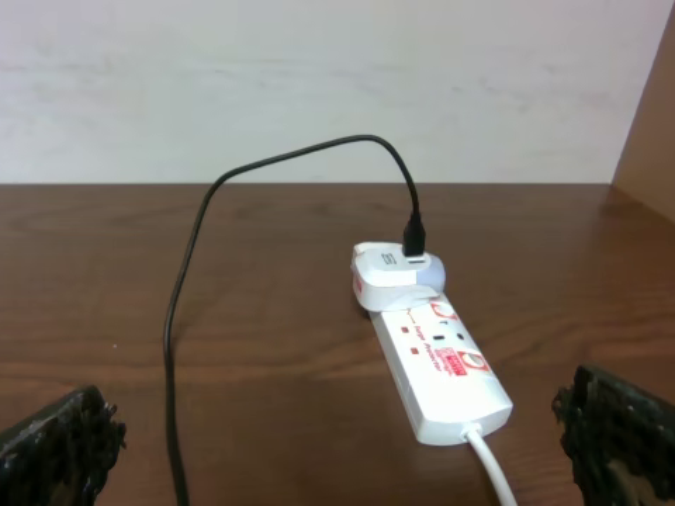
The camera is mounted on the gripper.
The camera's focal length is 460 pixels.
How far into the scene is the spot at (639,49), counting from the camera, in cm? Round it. 62 cm
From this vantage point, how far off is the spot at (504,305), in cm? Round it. 42 cm
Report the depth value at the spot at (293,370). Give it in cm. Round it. 32 cm
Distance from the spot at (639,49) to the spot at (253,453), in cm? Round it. 69 cm
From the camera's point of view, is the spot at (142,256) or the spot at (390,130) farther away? the spot at (390,130)
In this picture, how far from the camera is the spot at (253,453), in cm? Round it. 27 cm
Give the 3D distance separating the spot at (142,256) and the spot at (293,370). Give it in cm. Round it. 21 cm
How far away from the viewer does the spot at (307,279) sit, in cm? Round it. 42 cm
